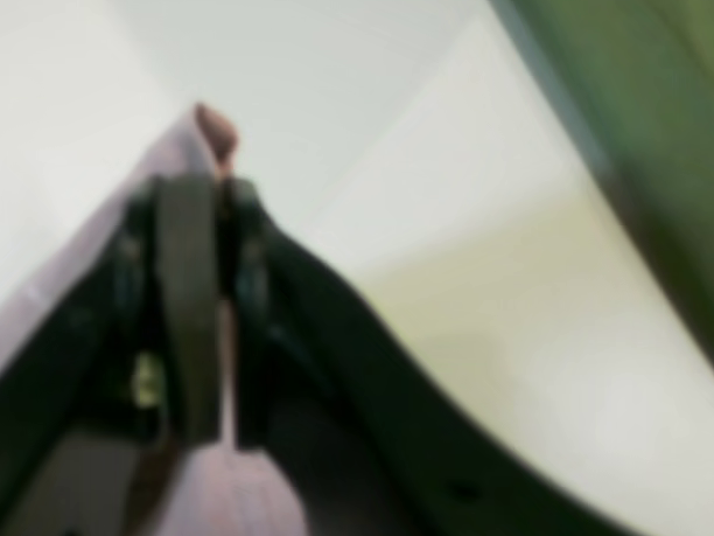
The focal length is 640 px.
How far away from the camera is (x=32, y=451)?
0.192ft

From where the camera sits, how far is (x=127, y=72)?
0.23 m

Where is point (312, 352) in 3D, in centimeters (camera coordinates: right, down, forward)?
(-0.6, 1.0, 8.0)

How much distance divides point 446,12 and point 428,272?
9.2 centimetres

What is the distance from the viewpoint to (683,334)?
0.21 meters

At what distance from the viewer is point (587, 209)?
21.9cm

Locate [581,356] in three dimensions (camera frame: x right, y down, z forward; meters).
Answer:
(0.064, 0.027, 0.210)

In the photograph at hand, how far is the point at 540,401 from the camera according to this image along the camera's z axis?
0.676ft

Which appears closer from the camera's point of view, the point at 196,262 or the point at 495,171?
the point at 196,262

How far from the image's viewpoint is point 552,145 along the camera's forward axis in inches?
8.79

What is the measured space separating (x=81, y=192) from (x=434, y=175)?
12.2cm

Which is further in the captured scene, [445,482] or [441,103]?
[441,103]

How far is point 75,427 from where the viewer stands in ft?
0.21

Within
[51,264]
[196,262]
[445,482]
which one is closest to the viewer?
[445,482]

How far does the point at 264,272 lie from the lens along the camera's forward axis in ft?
0.30

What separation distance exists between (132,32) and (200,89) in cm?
3.7

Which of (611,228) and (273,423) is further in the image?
(611,228)

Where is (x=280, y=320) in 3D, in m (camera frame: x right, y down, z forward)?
(-0.011, 0.007, 0.086)

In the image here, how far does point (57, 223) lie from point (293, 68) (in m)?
0.10

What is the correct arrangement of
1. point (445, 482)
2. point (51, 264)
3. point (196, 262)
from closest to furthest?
point (445, 482) < point (196, 262) < point (51, 264)

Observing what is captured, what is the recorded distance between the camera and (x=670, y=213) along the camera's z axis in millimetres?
218

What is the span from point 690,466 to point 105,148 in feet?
0.68

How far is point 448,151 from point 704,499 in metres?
0.12
